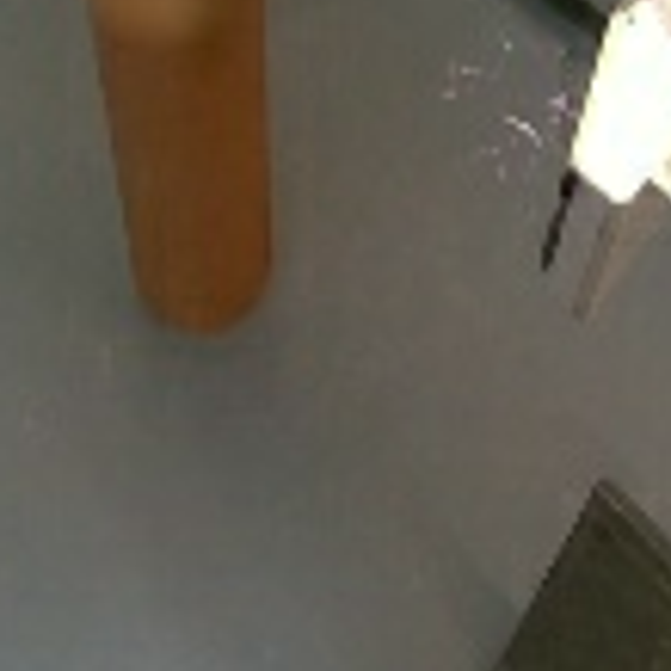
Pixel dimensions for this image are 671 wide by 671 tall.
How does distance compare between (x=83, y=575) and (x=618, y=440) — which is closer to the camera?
(x=83, y=575)

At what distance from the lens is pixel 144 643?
236 mm

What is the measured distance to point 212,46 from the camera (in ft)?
0.659

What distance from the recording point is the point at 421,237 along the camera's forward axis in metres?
0.286

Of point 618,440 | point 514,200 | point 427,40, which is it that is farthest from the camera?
point 427,40

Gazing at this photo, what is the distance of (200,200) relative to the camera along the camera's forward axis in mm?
231

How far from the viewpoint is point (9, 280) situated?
0.902 feet

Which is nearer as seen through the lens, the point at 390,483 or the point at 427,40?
the point at 390,483

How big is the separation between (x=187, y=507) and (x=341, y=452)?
0.136 feet

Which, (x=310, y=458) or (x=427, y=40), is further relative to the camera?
(x=427, y=40)

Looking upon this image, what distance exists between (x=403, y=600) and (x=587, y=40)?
0.162 metres

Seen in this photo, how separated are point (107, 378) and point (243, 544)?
0.052 meters

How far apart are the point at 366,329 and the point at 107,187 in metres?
0.086

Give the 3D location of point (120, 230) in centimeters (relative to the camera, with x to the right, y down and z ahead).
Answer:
(-6.4, -2.3, 28.3)

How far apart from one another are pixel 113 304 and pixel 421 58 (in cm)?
11.9

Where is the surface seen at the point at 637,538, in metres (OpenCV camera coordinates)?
(0.064, 0.032, 0.212)

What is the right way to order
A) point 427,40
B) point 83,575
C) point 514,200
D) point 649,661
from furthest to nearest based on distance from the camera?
point 427,40
point 514,200
point 83,575
point 649,661

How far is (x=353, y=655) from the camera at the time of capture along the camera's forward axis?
0.776 feet

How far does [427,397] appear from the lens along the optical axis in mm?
266

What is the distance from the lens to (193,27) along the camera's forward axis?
195 mm

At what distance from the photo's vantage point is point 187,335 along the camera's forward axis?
0.270 metres

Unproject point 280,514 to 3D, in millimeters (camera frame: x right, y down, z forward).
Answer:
(-14, 34, 250)

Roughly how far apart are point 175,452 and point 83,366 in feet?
0.109
